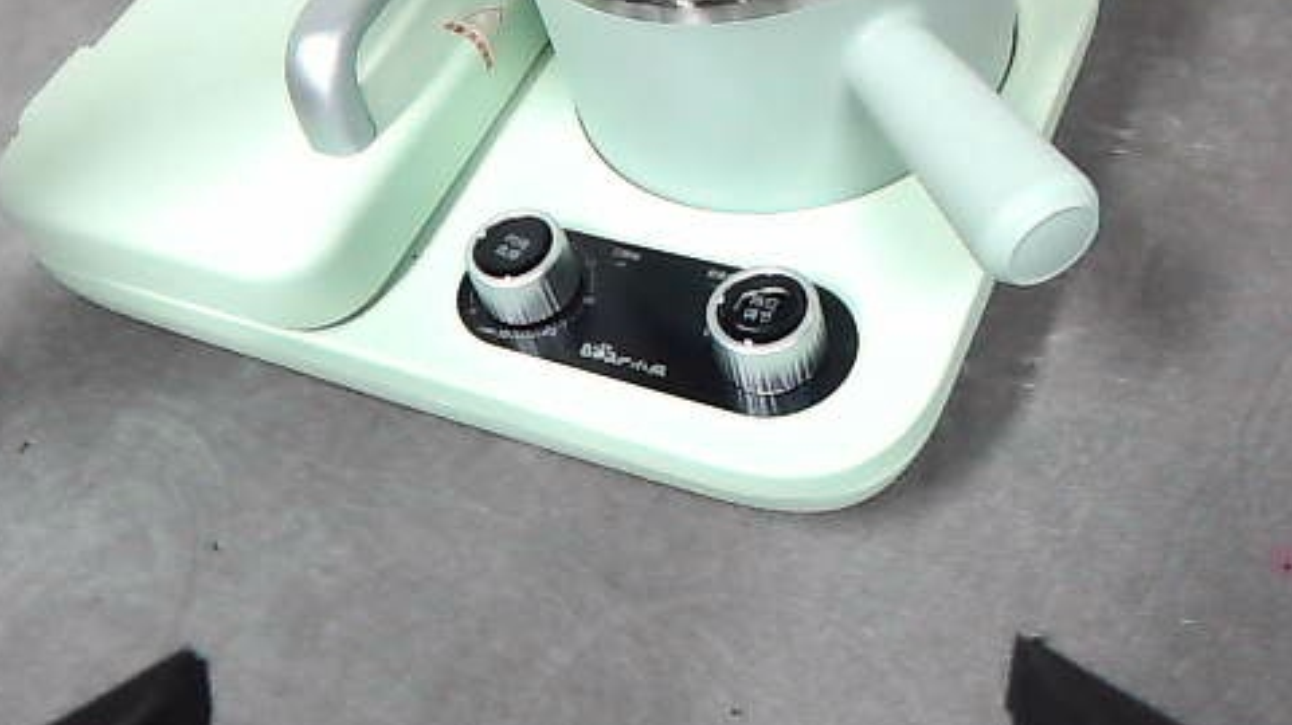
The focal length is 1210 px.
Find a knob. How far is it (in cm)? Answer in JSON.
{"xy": [764, 312], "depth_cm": 35.1}
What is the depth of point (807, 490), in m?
0.35
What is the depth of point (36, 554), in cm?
45.7
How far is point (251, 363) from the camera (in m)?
0.49
